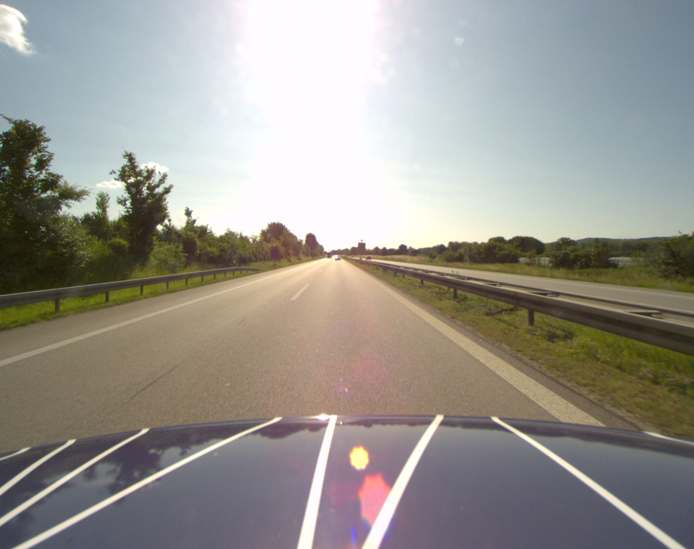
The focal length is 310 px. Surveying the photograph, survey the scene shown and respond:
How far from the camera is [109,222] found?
21671 millimetres

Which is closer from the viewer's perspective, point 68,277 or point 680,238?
point 68,277

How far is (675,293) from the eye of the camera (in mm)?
15059

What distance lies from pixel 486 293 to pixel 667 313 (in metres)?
6.21

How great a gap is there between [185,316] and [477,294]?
8.01m

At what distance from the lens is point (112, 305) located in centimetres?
1101

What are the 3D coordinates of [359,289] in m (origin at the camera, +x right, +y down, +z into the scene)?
(0.54, 0.68, 14.72)

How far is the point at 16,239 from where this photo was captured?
11811 mm

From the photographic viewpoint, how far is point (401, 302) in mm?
10676

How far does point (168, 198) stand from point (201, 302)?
43.6 feet

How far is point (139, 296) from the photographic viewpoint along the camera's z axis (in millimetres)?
13392

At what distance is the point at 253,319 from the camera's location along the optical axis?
27.3 ft

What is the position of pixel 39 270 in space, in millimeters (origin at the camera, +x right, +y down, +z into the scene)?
(-12387, -156, 12038)

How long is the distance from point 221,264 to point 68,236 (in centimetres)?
2102

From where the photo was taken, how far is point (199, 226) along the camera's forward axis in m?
36.1

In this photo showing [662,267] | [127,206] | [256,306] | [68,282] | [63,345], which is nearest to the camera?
[63,345]

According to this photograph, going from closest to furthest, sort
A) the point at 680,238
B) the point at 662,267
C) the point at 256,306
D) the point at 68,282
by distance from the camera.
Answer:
the point at 256,306, the point at 68,282, the point at 680,238, the point at 662,267

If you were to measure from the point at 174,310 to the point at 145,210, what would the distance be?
47.4 ft

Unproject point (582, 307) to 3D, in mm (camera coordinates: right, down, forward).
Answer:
(7249, 990, 10106)

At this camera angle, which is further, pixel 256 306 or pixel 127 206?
pixel 127 206

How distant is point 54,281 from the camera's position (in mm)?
13356

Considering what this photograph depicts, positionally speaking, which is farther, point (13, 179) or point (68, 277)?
point (68, 277)

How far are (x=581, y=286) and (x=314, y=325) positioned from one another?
16.7 meters
